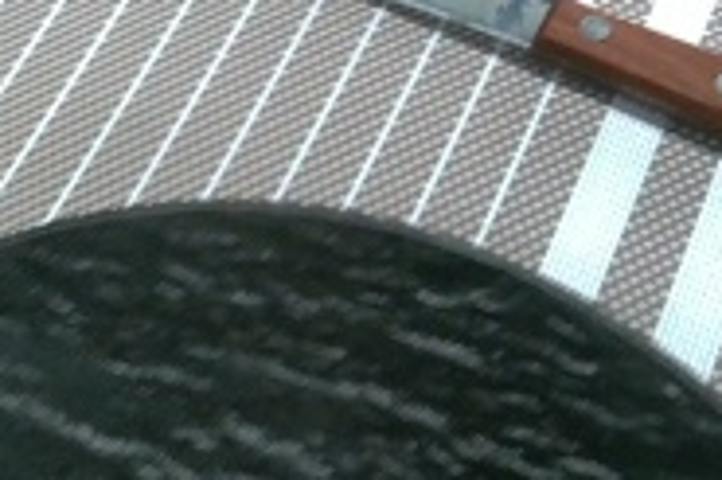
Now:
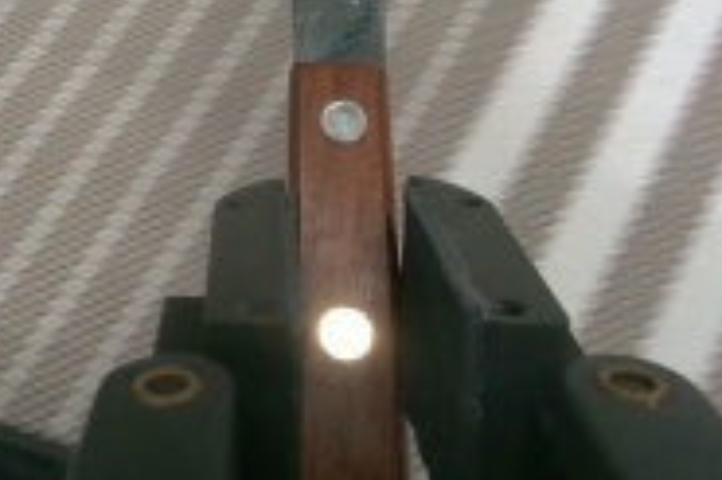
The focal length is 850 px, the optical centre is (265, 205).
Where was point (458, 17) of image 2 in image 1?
out of view
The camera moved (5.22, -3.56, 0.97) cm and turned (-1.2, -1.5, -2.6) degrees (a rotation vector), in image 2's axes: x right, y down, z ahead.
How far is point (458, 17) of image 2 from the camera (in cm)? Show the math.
Same point in image 1: out of view, so can't triangulate
Estimated depth ≈ 17.4 cm
